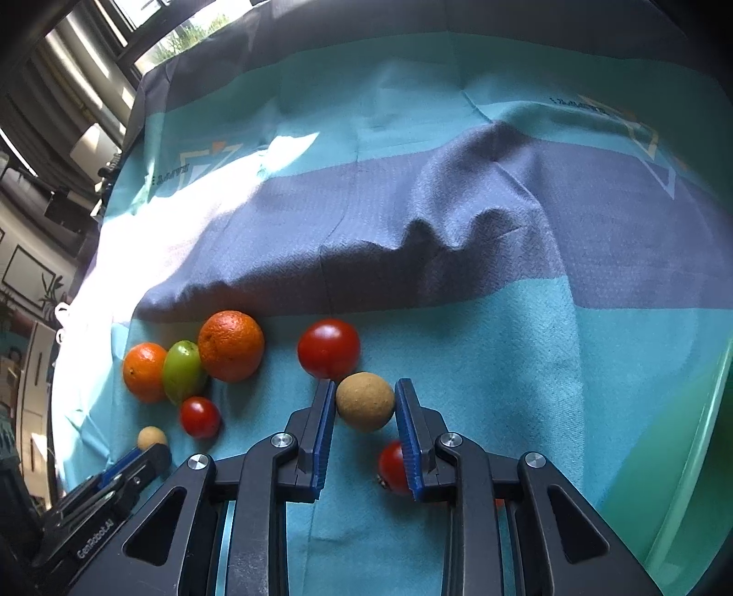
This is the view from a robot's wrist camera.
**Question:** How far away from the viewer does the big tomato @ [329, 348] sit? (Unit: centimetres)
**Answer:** 12.7 centimeters

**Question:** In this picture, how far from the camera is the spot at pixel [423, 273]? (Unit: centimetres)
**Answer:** 13.0 centimeters

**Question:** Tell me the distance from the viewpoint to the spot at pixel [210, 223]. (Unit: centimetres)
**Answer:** 22.3 centimeters

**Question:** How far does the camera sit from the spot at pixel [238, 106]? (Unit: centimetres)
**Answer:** 30.0 centimeters

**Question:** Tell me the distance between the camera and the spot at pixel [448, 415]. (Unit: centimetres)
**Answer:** 11.8 centimeters

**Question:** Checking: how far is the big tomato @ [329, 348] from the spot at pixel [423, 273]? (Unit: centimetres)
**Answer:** 5.6 centimeters

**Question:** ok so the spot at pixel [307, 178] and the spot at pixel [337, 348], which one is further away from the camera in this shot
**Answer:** The spot at pixel [307, 178]

